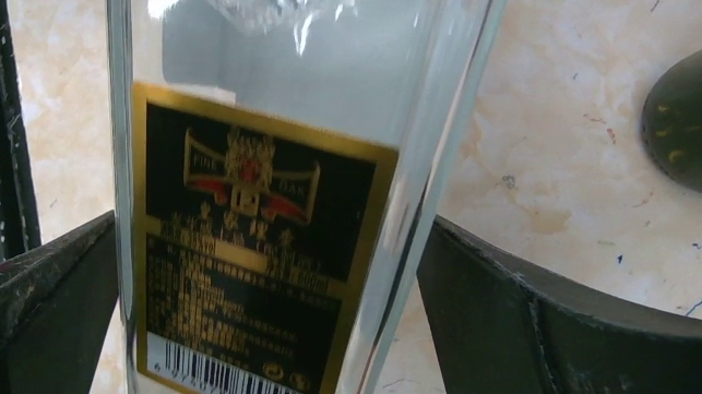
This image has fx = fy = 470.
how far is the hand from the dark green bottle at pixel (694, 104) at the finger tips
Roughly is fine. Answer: Distance is 19 cm.
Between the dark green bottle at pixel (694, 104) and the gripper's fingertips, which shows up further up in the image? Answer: The dark green bottle at pixel (694, 104) is further up in the image.
